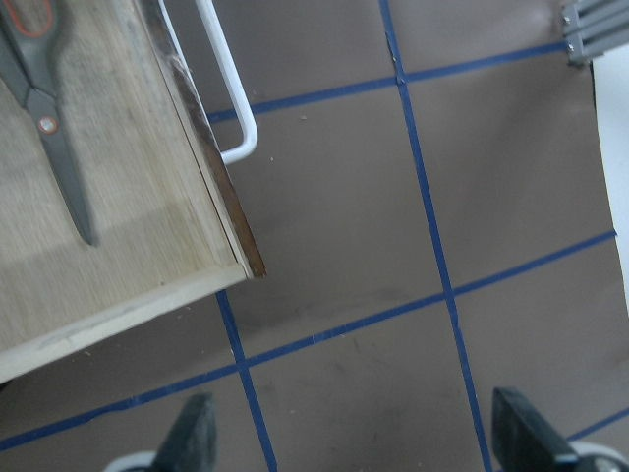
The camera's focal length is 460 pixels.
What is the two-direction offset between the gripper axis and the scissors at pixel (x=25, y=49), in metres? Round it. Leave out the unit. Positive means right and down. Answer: (-0.19, -0.16)
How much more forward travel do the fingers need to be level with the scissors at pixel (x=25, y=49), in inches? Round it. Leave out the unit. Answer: 5
